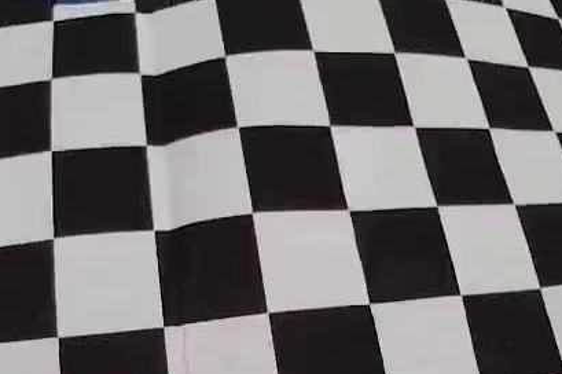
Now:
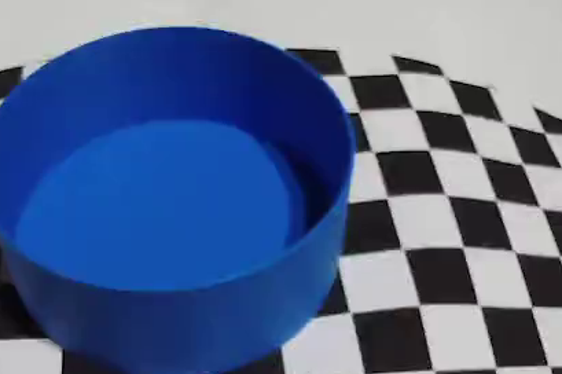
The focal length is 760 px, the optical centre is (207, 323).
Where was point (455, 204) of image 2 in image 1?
out of view
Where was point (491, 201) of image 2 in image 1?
out of view
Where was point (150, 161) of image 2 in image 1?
out of view
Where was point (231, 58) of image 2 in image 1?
out of view
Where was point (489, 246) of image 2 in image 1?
out of view
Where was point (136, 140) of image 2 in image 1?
out of view
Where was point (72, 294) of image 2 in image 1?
out of view
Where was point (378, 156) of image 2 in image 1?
out of view
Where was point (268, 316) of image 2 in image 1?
out of view
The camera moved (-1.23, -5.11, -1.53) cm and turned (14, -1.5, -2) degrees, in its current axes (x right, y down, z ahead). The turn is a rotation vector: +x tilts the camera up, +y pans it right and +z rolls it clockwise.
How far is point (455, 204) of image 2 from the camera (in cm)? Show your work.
Same point in image 1: out of view, so can't triangulate
Depth by eye ~ 22.7 cm
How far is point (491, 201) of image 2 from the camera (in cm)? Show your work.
Same point in image 1: out of view, so can't triangulate
Depth by eye ~ 23.1 cm
